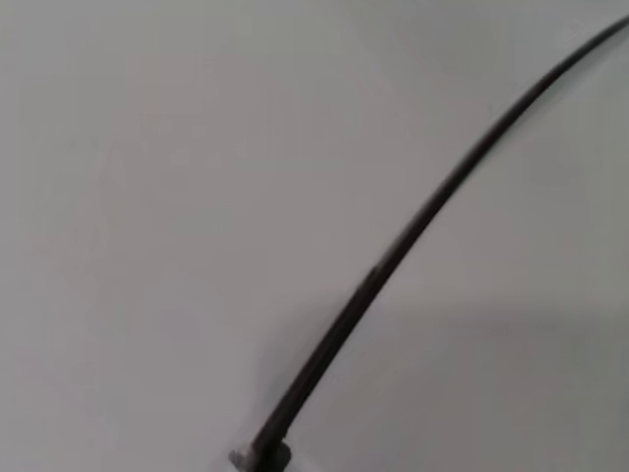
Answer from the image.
0.1 m — is the surface at (623, 217) closer than that to the camera?
[a] Yes [b] No
b
Estimate the distance from the camera to the surface at (181, 114).
[a] 0.157 m [b] 0.222 m
b
For this image, determine the depth of the surface at (420, 332).
[a] 0.366 m [b] 0.241 m
b
depth from camera for the surface at (518, 161)
[a] 1.162 m [b] 0.247 m [c] 2.520 m [d] 0.536 m
b
In the actual world, the surface at (623, 217) is how far from the surface at (579, 66)?
[a] 0.038 m [b] 0.025 m
a
What distance is the surface at (240, 95) from the camera at?
[a] 0.225 m [b] 0.114 m
a
